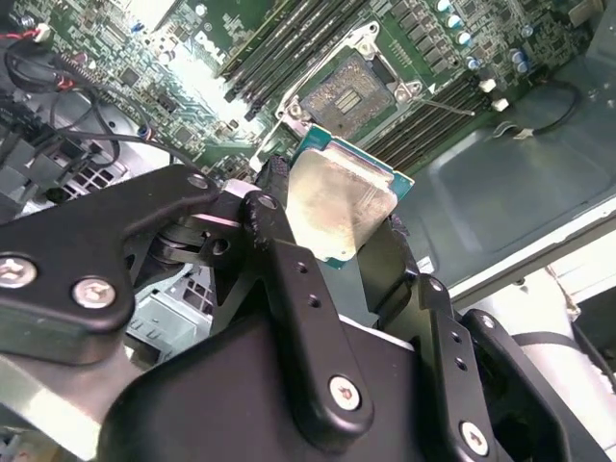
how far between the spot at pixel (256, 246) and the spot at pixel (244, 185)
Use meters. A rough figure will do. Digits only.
0.04
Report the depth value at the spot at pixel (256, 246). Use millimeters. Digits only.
95
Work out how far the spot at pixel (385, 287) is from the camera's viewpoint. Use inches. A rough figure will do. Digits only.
5
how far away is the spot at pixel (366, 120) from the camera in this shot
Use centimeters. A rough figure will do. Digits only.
31
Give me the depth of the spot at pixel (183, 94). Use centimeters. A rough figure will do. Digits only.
31
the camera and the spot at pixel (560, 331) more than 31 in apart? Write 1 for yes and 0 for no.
0
